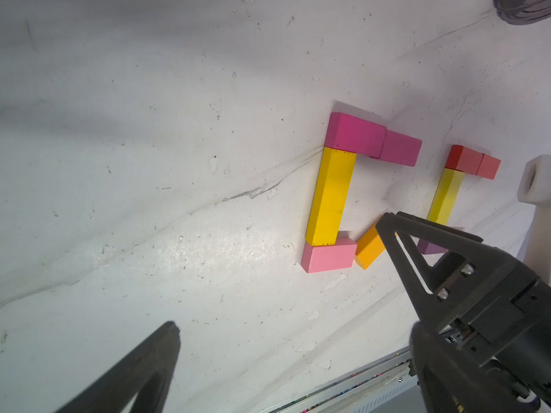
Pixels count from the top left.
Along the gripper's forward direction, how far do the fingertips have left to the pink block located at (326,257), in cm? I'd say 13cm.
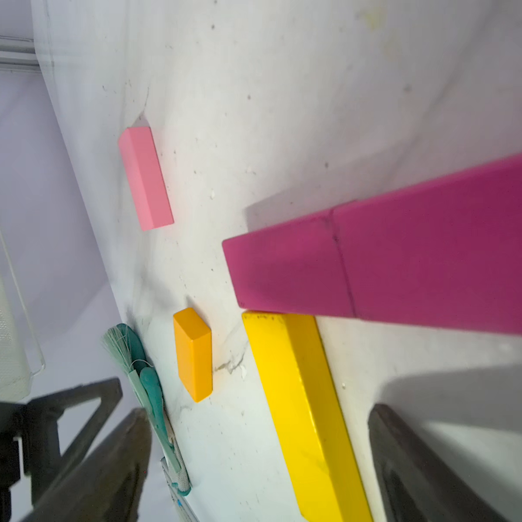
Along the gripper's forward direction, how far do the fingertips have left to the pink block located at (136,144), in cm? I'd say 13cm.
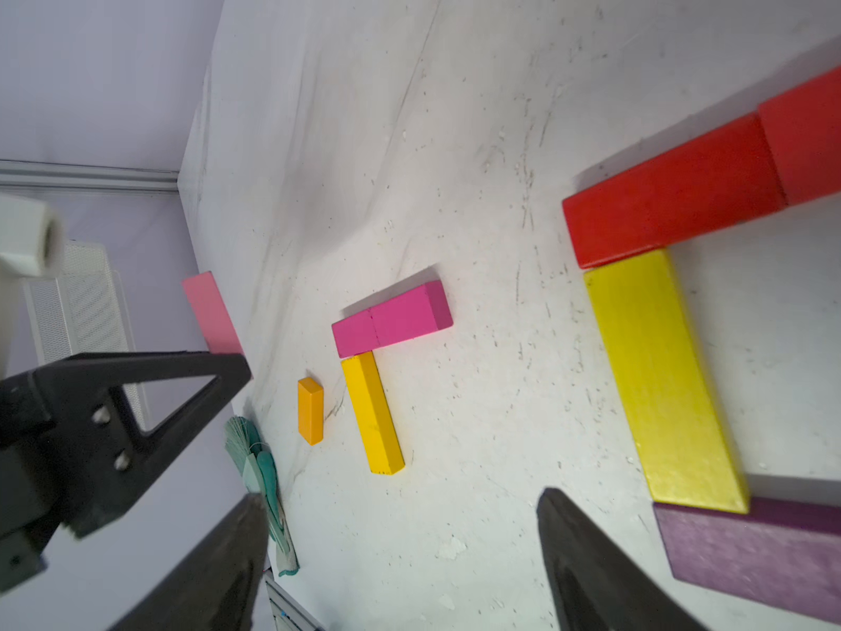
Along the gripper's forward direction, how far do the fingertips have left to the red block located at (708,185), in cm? I'd say 6cm.
